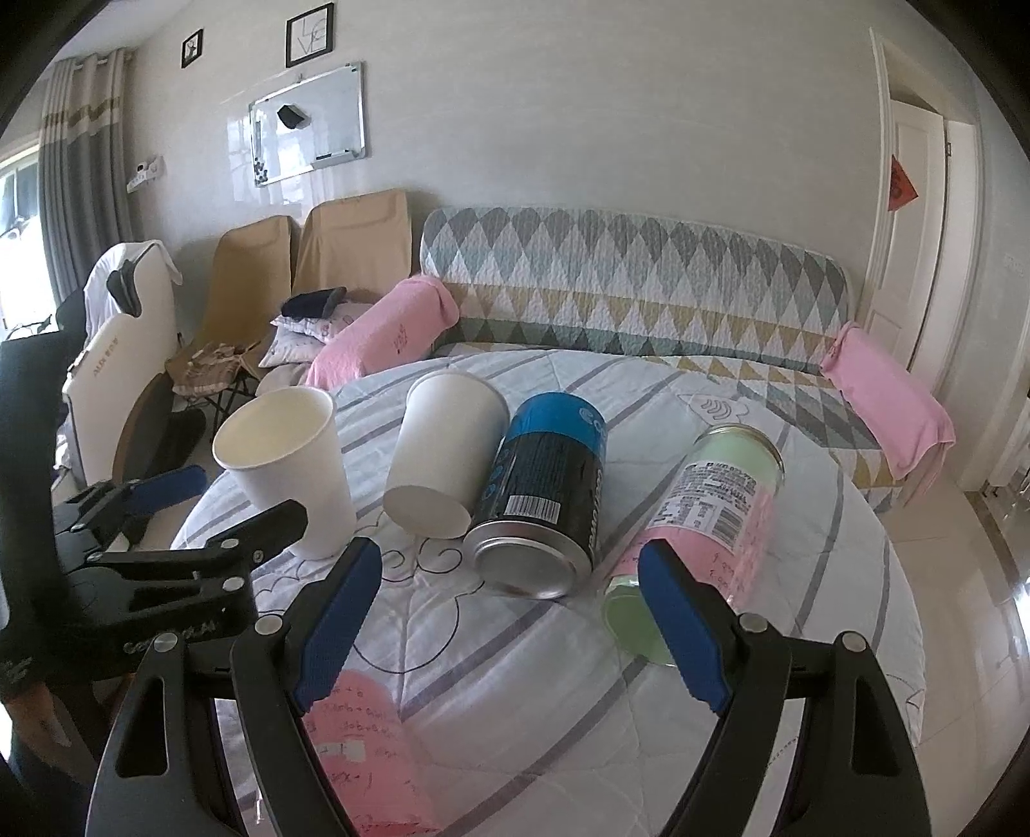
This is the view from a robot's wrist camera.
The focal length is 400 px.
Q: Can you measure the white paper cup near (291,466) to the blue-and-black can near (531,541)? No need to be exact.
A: 12 cm.
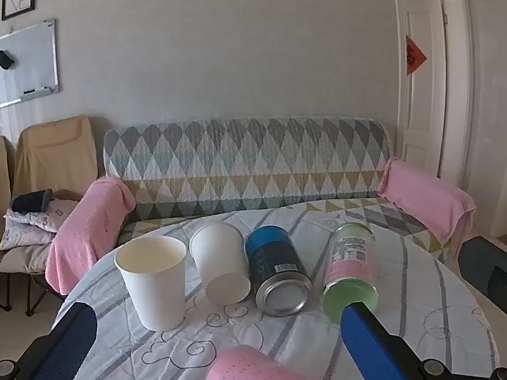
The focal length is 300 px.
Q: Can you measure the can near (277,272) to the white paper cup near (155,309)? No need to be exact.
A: 13 cm.
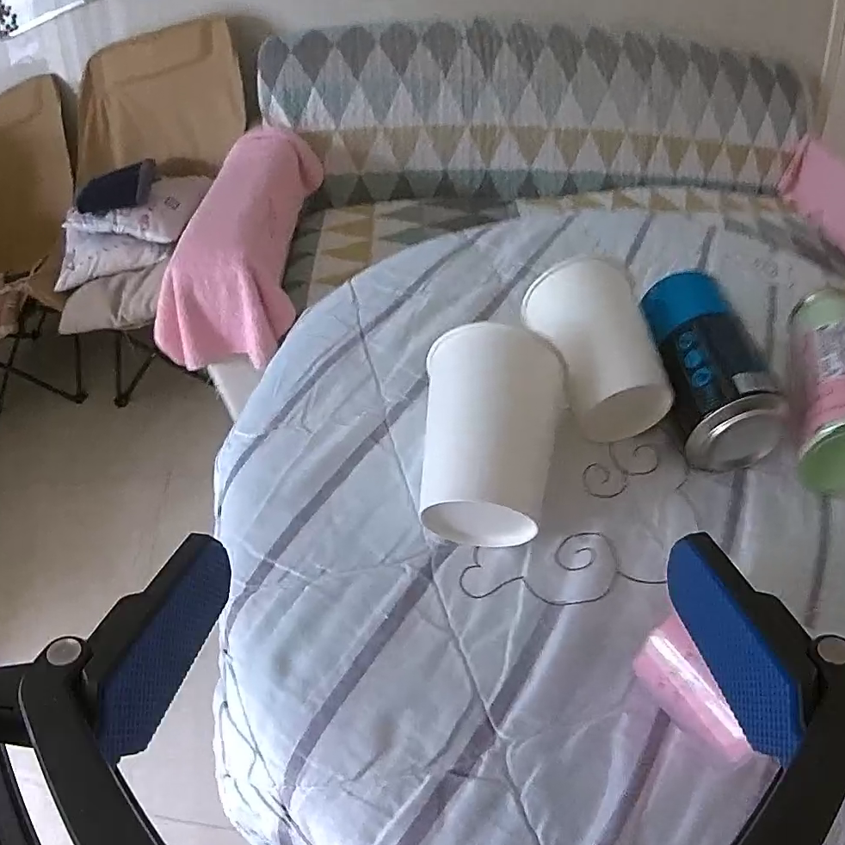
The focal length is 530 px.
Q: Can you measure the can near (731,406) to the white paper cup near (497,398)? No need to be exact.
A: 12 cm.
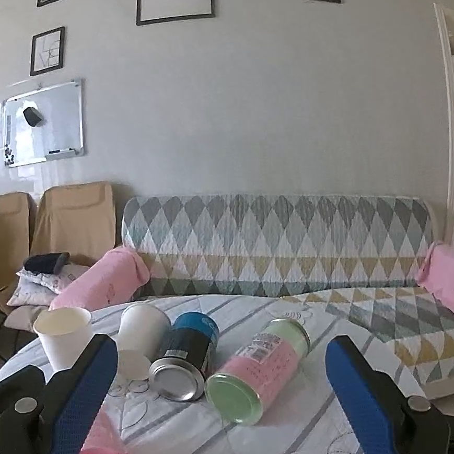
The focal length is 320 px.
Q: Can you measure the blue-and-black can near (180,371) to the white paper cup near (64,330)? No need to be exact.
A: 15 cm.
